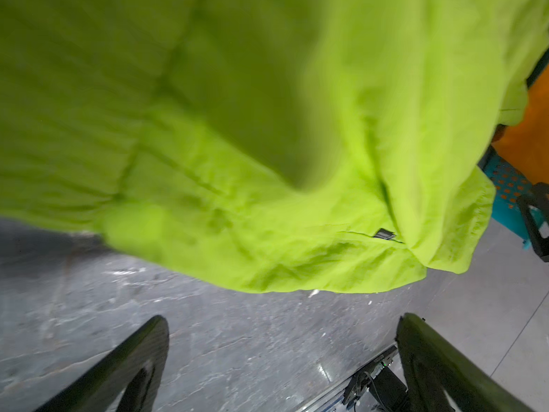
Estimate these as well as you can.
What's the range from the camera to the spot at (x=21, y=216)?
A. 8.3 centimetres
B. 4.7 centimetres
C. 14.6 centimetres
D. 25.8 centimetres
A.
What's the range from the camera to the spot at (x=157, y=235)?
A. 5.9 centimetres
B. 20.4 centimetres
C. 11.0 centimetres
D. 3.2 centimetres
C.
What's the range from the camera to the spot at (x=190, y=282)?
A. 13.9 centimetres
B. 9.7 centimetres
A.
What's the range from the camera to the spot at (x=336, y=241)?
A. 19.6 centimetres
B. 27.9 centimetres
A.
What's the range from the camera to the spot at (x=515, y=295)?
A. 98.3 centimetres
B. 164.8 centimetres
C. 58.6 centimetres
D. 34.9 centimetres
C.
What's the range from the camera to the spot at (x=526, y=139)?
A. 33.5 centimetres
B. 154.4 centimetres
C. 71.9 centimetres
A.
